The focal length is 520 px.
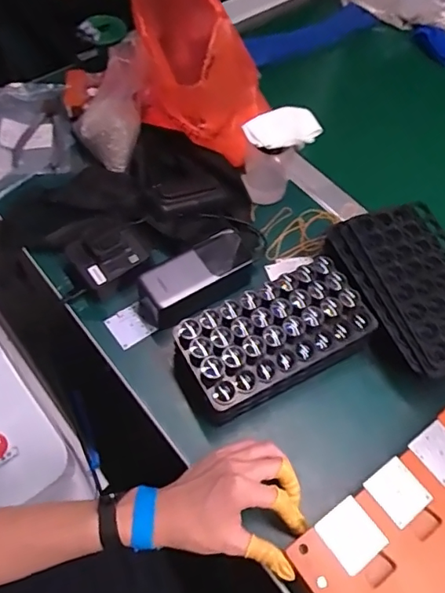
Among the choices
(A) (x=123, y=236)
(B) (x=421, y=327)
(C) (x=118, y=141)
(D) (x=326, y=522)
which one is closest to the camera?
(D) (x=326, y=522)

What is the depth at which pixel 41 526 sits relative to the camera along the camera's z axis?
45.9 cm

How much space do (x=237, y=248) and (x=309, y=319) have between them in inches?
4.37

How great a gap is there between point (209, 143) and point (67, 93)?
9.16 inches

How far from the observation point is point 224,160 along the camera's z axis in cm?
67.5

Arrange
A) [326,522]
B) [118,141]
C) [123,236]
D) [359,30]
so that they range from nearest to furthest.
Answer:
[326,522] → [123,236] → [118,141] → [359,30]

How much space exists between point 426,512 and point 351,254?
0.27 meters

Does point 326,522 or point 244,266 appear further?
point 244,266

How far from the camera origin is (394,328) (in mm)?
542

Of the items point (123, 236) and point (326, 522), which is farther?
point (123, 236)

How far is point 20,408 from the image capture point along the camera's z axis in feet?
1.93

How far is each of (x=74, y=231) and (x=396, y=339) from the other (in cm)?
38.3

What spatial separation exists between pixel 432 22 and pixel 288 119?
0.48 m

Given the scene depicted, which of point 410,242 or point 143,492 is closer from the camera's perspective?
point 143,492

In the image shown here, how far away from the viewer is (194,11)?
2.259ft

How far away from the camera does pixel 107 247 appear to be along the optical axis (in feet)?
1.91

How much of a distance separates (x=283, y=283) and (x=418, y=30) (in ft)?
1.92

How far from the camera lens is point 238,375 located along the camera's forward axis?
510 mm

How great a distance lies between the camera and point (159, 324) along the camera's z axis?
0.58 meters

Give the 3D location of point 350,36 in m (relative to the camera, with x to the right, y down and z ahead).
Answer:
(0.216, -0.440, 0.876)

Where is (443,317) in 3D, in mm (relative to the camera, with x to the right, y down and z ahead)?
(230, 22, 544)

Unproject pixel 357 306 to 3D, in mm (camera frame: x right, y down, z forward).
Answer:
(141, 10, 547)

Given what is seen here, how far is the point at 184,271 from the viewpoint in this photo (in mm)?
569
